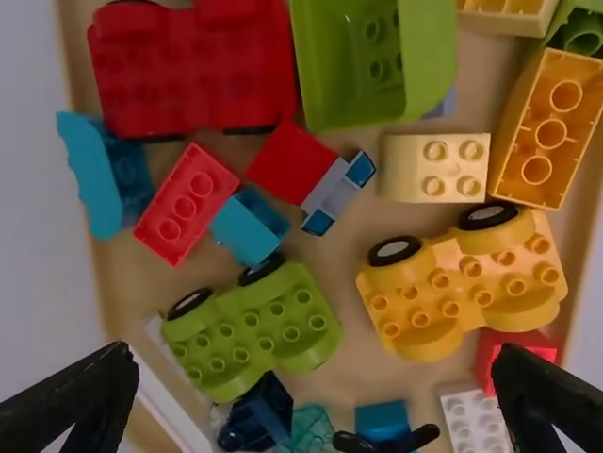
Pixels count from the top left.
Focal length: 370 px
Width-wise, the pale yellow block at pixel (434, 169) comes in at 0.031m.
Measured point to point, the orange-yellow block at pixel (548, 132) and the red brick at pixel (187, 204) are 0.178m apart.
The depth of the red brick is 0.197m.
